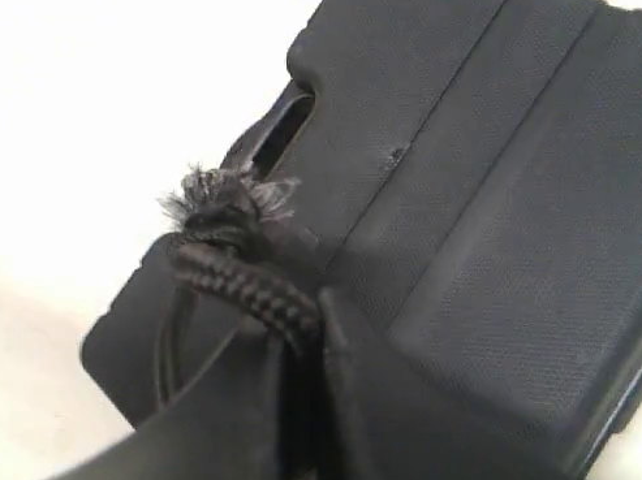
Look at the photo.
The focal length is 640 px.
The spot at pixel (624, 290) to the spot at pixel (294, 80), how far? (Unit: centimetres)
18.8cm

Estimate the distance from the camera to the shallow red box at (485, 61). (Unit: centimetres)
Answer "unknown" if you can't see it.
unknown

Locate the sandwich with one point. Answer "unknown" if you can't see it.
unknown

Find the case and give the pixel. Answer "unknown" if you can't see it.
(492, 135)

